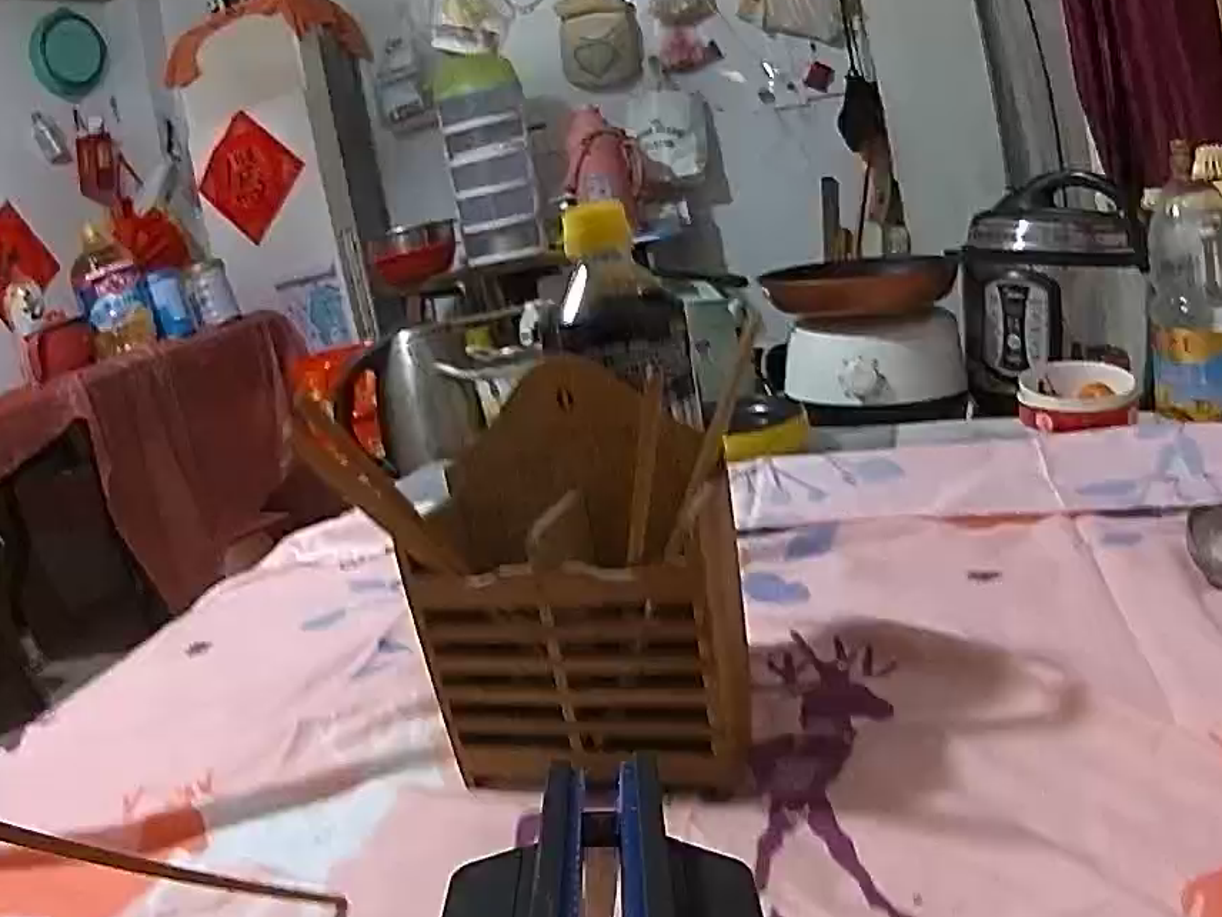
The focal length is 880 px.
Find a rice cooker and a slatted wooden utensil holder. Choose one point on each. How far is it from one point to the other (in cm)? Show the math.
Rice cooker: at (860, 372), depth ≈ 95.8 cm
Slatted wooden utensil holder: at (558, 656), depth ≈ 39.7 cm
Difference in the image plane ≈ 40.5 cm
Depth difference = 95.8 − 39.7 = 56.1 cm
Distance = √(difference in the image plane² + depth difference²) = √(40.5² + 56.1²) = 69.2 cm
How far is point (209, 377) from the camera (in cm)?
200.0
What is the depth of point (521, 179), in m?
2.253
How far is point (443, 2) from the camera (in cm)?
238.2
